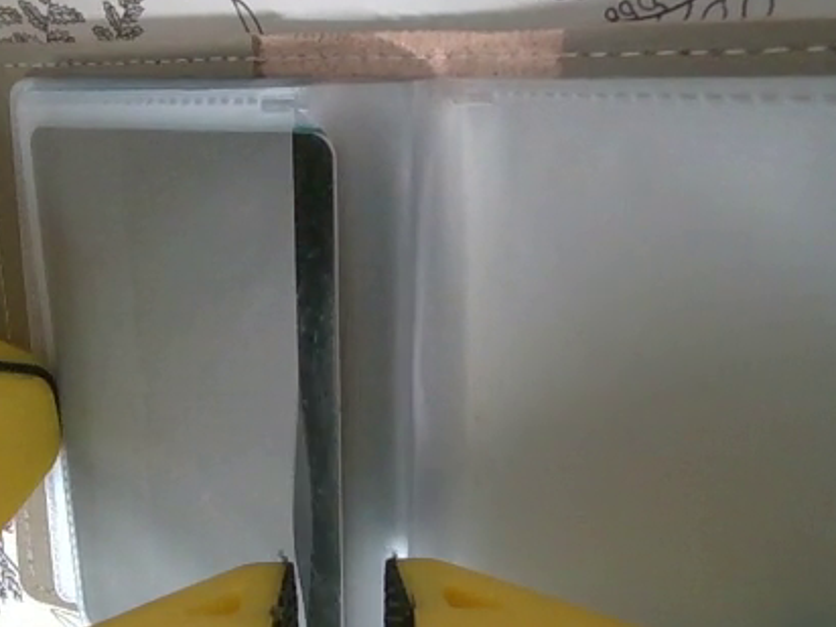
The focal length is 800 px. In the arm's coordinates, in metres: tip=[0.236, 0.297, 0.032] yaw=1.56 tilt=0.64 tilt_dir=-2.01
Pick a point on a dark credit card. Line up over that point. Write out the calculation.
Dark credit card: pixel (317, 416)
Going straight down, the gripper lands at: (397, 548)
Offset right in the picture ~ -0.011 m
Offset up in the picture ~ 0.017 m
Picture right, in the arm's axes = (cos(yaw), sin(yaw)) = (cos(1.56), sin(1.56)) = (0.011, 1.000)
Picture up, in the arm's axes = (-sin(yaw), cos(yaw)) = (-1.000, 0.011)
Move = offset right * picture right + offset up * picture up = -0.011 * (0.011, 1.000) + 0.017 * (-1.000, 0.011) = (-0.017, -0.011) m
New position = tip + move = (0.236, 0.297) + (-0.017, -0.011) = (0.219, 0.286) m
Length of the move = sqrt((-0.017)**2 + (-0.011)**2) = 0.02025 m
Already lined up (within 0.02 m)? 0.02025 >= 0.02, so no
